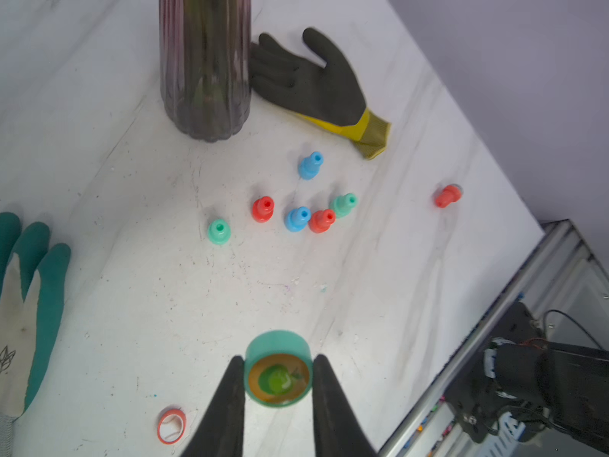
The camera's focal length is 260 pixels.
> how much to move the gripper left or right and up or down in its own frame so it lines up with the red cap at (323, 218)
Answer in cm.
Right by 5.1 centimetres and down by 4.4 centimetres.
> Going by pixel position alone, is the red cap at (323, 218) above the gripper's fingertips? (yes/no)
Yes.
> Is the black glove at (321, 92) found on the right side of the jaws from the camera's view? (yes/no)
Yes.
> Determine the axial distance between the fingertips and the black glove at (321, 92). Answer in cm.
Around 34.6 centimetres.
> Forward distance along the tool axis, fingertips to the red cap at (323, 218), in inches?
Around 8.6 inches.
